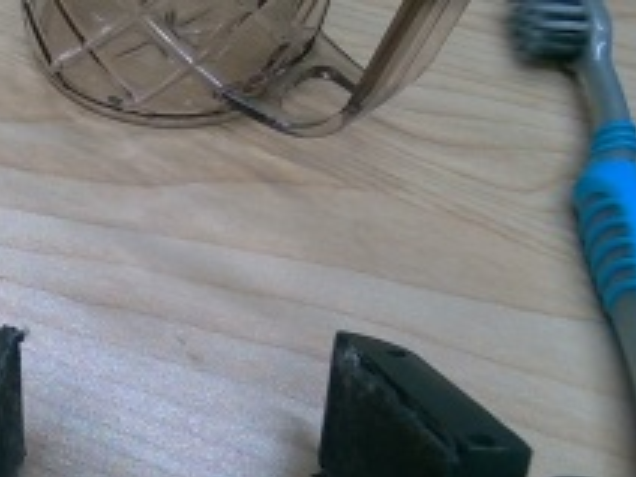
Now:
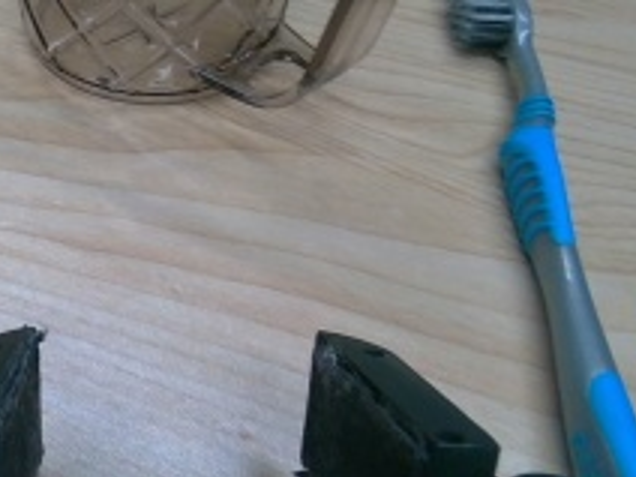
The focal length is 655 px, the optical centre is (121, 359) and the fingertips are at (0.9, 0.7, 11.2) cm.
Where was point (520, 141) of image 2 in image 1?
[600, 178]
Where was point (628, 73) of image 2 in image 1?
out of view
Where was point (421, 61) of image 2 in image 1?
[477, 75]
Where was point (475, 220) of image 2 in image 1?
[544, 270]
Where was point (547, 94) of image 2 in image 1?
[630, 119]
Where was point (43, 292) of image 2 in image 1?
[39, 355]
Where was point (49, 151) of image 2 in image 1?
[52, 183]
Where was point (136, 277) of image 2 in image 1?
[148, 335]
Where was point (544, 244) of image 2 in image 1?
[631, 306]
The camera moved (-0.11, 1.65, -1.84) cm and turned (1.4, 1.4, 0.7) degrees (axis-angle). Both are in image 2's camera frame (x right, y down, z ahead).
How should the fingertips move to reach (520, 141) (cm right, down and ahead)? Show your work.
Match in image 1: (600, 178)
Lens distortion: small
With the camera's turn undone = (600, 178) rotated by (-1.4, -1.4, -0.7) degrees = (571, 192)
Shift in x = 571 - 520 = 51 px
Pixels from centre = 571 - 121 = 450 px
Depth = (focal length * move right - pixels from centre * move ahead) / shift = (655 * (-0.11) - 450 * (-1.84)) / 51 = (-72.05 - (-828)) / 51 = 755.95 / 51 = 14.8 cm
Right of the camera = (x - centre x) * depth / focal length = (520 - 121) * 14.8 / 655 = 9.0 cm
Down from the camera = (y - centre y) * depth / focal length = (141 - 359) * 14.8 / 655 = -4.9 cm
Offset = (right, down, depth) - fingertips = (9.0, -4.9, 14.8) - (0.9, 0.7, 11.2) = (8.1, -5.6, 3.6) cm
Between the fingers? no
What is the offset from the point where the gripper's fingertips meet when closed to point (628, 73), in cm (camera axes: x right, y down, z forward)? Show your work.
Match in image 1: out of view, so can't triangulate
Depth ~ 18.0 cm
Right of the camera ~ 14.1 cm
Down from the camera ~ -8.0 cm
Offset = (right, down, depth) - fingertips = (14.1, -8.0, 18.0) - (0.9, 0.7, 11.2) = (13.2, -8.7, 6.8) cm
Between the fingers? no
